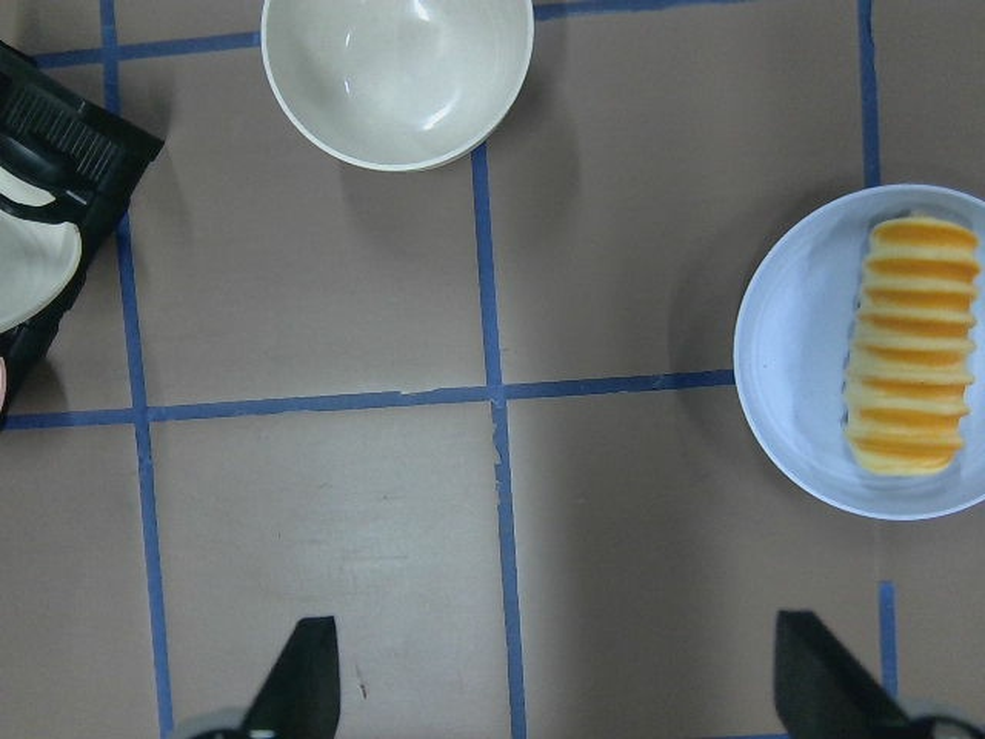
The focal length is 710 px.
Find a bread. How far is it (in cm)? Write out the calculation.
Pixel: (908, 376)
Edge pixels: (895, 475), (932, 218)
Apparent size = √((932 − 895)² + (475 − 218)²) = 260 px
Actual size ≈ 14.9 cm
Distance from the camera = focal length × actual size / apparent size = 710 × 14.9 / 260 = 40.7 cm
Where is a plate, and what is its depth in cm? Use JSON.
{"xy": [798, 304], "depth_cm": 44.8}
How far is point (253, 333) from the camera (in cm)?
47.2
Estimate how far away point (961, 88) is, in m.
0.44
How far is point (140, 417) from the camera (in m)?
0.48
